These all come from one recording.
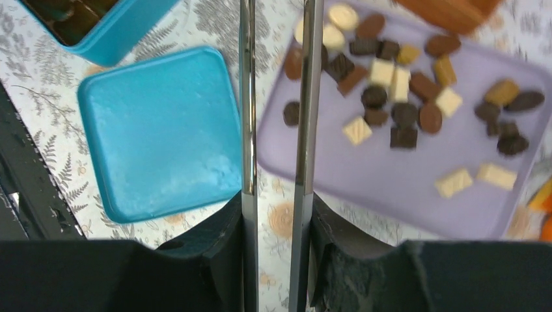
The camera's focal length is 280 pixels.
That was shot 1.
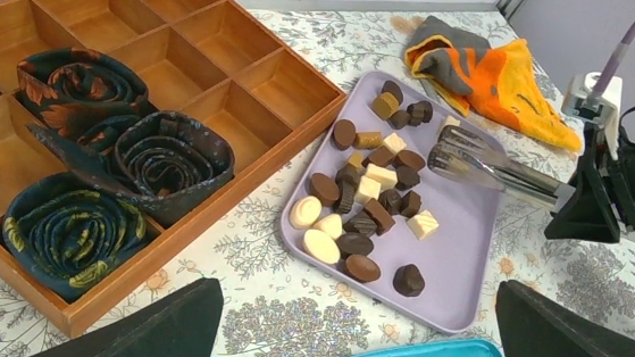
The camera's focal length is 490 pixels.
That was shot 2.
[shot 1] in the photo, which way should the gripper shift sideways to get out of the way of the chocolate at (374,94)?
Left.

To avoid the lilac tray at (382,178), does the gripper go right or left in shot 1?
Left.

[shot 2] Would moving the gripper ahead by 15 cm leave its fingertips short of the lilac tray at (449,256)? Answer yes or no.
Yes.

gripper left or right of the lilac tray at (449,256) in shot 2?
Left.

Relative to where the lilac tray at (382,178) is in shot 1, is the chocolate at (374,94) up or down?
Up.

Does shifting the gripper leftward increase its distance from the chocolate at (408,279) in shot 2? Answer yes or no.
Yes.

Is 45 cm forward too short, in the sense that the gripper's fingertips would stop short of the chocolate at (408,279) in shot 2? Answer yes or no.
No.

